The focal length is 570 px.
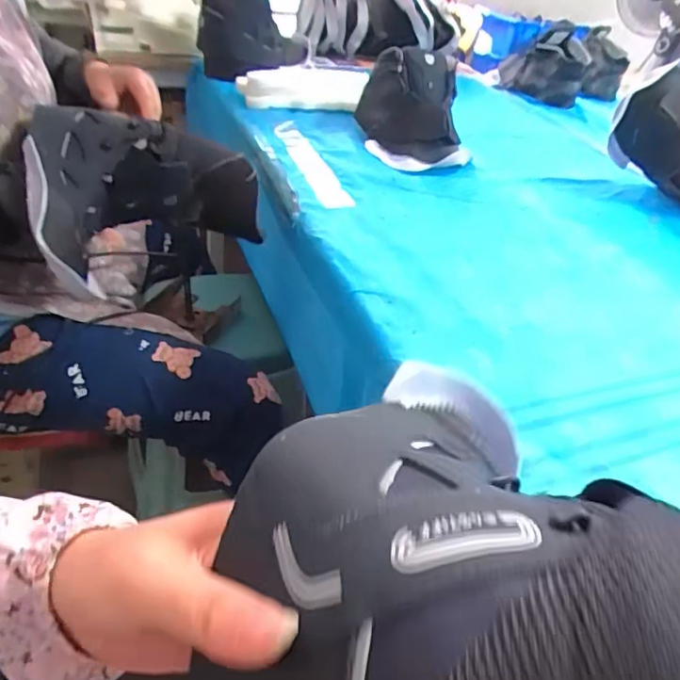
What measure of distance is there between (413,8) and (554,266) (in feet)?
3.596

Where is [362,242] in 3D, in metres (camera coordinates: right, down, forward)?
(0.028, -0.125, 0.733)

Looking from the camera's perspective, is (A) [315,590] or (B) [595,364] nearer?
(A) [315,590]

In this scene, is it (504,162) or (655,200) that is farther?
(504,162)

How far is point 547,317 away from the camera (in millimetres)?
631

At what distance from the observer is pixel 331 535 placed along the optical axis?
0.176 metres

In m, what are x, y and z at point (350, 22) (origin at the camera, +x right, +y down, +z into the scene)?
(0.029, -0.837, 1.507)

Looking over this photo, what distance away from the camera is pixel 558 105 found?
1449 millimetres

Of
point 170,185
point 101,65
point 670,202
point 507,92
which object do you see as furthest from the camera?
point 507,92

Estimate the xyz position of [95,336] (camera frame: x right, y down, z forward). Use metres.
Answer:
(-0.331, -0.004, 0.776)

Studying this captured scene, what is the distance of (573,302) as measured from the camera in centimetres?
65.6

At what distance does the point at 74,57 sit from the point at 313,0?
0.771m

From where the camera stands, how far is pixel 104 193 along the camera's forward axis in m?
0.654

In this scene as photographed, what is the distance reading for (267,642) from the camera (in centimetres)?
16.5

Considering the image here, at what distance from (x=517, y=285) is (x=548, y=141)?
0.711 metres

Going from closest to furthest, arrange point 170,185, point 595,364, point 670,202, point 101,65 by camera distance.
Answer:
point 595,364
point 170,185
point 101,65
point 670,202

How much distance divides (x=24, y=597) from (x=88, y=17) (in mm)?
1715

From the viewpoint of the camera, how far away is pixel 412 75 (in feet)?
3.286

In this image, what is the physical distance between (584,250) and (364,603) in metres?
0.719

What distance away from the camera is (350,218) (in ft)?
2.597

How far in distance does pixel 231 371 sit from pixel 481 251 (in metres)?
0.385

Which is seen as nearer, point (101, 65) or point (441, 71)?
point (101, 65)

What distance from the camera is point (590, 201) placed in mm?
964
